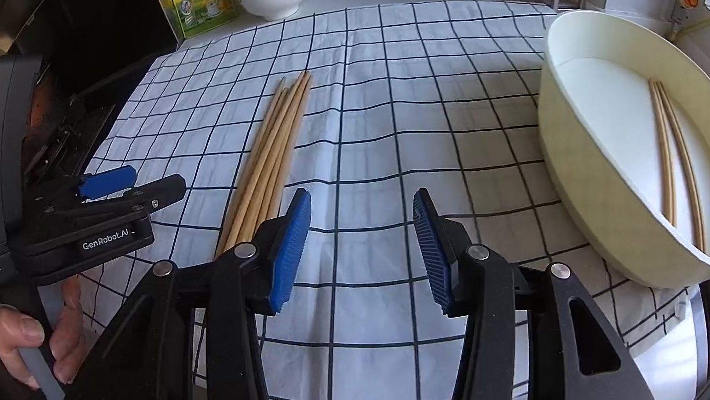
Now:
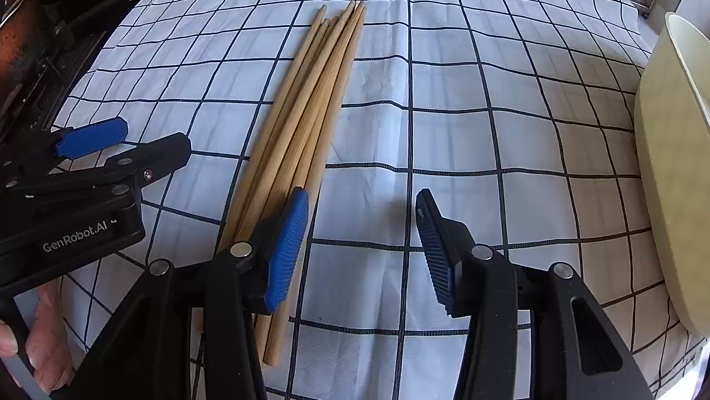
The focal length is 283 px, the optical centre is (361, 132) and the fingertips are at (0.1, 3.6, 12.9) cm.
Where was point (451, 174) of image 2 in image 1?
[366, 181]
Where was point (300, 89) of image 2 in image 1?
[267, 139]
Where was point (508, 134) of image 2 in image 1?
[409, 149]
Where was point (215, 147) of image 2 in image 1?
[214, 183]
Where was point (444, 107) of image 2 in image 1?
[363, 138]
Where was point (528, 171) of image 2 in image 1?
[424, 171]
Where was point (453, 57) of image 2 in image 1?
[373, 102]
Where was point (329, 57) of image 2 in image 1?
[286, 115]
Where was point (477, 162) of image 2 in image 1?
[385, 171]
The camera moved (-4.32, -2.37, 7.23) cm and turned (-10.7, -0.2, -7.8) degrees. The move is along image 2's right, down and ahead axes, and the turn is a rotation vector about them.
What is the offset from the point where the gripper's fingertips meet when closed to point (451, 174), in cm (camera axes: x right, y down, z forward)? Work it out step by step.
In image 1: (366, 181)
Lens distortion: small
With the camera's turn undone = (366, 181) rotated by (10.7, 0.2, 7.8) degrees = (364, 128)
Parallax in x = 364 - 451 = -87 px
Pixels from centre = 364 - 361 = 3 px
Depth = (focal length · move right - pixels from centre · move ahead) / parallax = (283 · (-4.32) - 3 · 7.23) / (-87) = (-1222.56 - 21.69) / (-87) = -1244.25 / (-87) = 14.3 cm
Right of the camera ≈ 4.7 cm
Down from the camera ≈ 2.2 cm
Offset = (right, down, depth) - fingertips = (4.7, 2.2, 14.3) - (0.1, 3.6, 12.9) = (4.6, -1.4, 1.4) cm
Between the fingers? no
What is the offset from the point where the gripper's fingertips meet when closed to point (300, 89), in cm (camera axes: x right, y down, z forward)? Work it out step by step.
In image 1: (267, 139)
Lens distortion: too large to triangulate
Depth ≈ 15.8 cm
Right of the camera = (x - centre x) · depth / focal length = (300 - 361) · 15.8 / 283 = -3.4 cm
Down from the camera = (y - centre y) · depth / focal length = (89 - 132) · 15.8 / 283 = -2.4 cm
Offset = (right, down, depth) - fingertips = (-3.4, -2.4, 15.8) - (0.1, 3.6, 12.9) = (-3.5, -6.0, 2.9) cm
Between the fingers? no
